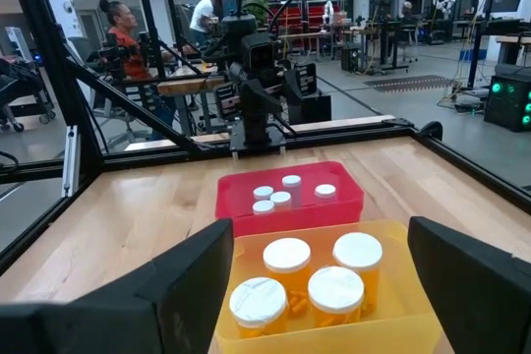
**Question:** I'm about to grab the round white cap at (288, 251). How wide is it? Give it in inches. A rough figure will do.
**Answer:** 2

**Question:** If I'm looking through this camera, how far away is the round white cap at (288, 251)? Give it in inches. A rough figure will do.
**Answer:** 12

